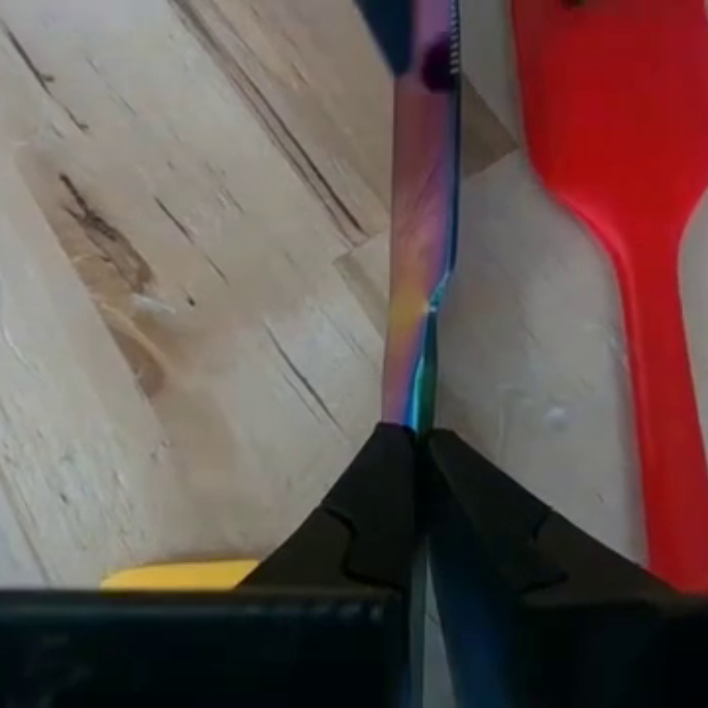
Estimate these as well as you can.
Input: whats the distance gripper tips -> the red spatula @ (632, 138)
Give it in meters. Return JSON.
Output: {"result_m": 0.08}
